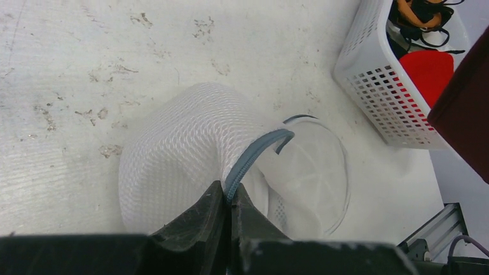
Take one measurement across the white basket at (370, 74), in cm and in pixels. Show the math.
Actual size ≈ 23.6 cm
Edges: (355, 17), (404, 146)
Size in pixels = √((404 − 355)² + (146 − 17)²) = 138 px
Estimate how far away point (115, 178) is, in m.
0.227
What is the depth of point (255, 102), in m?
0.331
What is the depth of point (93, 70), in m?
0.232
